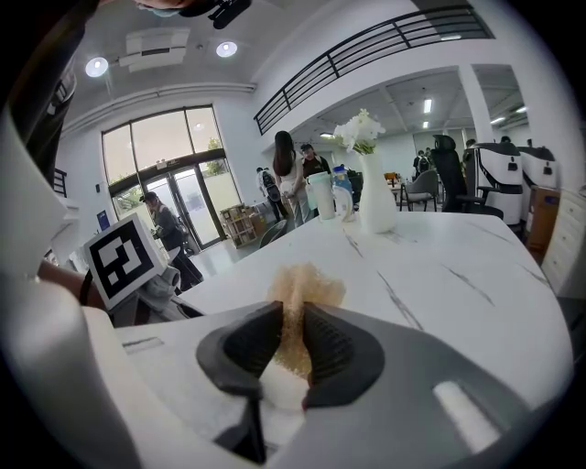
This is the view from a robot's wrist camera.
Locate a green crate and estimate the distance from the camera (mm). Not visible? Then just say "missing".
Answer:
missing
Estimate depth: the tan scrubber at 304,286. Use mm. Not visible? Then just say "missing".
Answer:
111 mm, roughly.
